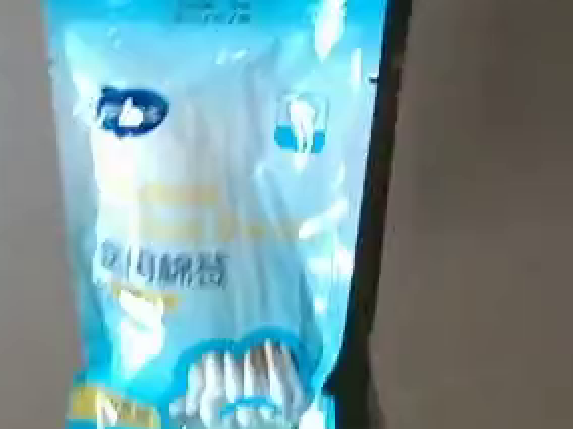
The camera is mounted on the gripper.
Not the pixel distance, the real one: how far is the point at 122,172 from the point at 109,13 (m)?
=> approx. 0.047 metres
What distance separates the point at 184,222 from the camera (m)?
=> approx. 0.237 metres
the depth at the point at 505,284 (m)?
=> approx. 0.246 metres
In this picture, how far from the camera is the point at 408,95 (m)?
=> approx. 0.223 metres
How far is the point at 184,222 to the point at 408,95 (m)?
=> approx. 0.075 metres
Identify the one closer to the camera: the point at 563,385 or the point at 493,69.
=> the point at 493,69
